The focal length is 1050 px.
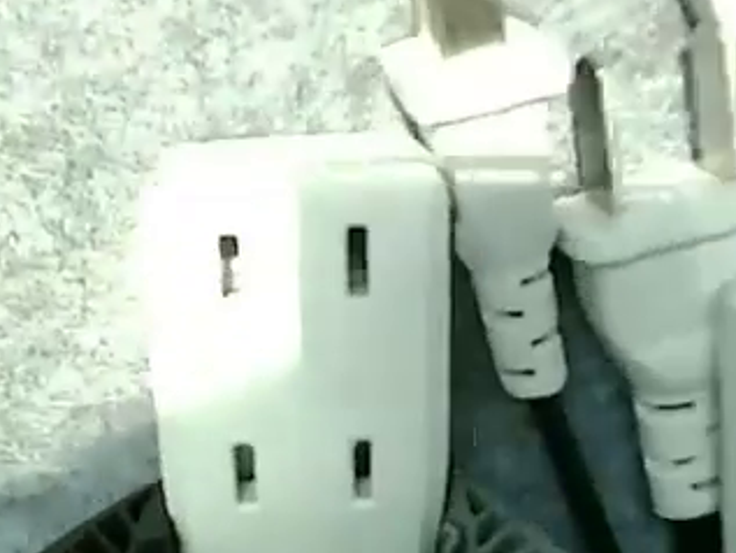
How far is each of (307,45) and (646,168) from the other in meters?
0.036

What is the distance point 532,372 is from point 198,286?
0.124 feet

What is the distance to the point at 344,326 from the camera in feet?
0.338

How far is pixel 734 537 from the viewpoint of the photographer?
0.369 feet

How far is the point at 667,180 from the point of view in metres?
0.109

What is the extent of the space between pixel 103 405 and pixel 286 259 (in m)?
0.030

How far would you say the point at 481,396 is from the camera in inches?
4.67

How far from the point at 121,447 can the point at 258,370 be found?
23 millimetres

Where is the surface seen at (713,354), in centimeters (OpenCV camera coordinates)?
(3.4, 0.8, 11.0)

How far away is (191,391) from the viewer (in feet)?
0.344

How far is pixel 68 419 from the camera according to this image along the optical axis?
115 mm

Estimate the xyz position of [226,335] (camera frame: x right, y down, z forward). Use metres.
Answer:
(-0.014, 0.006, 0.103)

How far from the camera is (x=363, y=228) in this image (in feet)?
0.329

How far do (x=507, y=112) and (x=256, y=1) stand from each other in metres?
0.027

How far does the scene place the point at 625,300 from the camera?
109 mm

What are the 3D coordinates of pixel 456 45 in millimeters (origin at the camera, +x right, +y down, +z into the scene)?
(8, -22, 107)

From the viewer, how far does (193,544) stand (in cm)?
11.0
